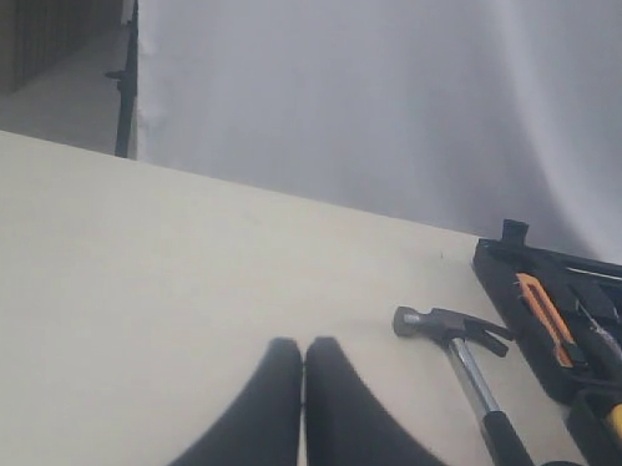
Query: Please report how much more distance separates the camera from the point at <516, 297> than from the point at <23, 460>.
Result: Roughly 0.337 metres.
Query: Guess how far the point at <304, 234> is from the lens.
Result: Roughly 0.690 metres.
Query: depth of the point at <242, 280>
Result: Roughly 0.568 metres.
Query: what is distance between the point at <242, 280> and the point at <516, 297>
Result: Roughly 0.301 metres.
